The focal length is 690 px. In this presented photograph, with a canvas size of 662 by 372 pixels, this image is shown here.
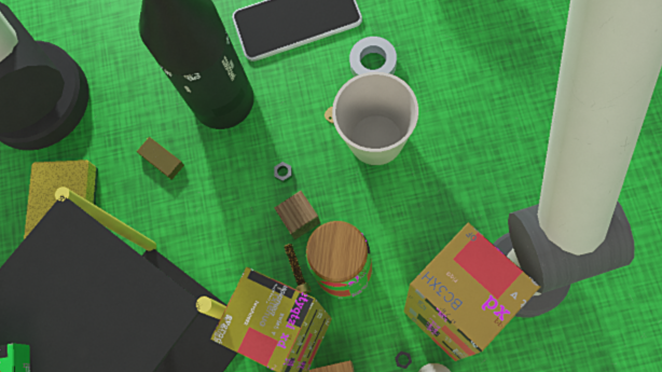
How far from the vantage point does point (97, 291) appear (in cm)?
54.2

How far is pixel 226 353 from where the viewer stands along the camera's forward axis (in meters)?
0.74

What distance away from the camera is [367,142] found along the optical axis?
2.604ft

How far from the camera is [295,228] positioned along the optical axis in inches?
29.17

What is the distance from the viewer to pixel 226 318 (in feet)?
1.87

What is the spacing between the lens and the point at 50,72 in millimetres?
736

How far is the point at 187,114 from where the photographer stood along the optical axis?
0.82 m

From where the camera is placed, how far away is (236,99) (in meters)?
0.77
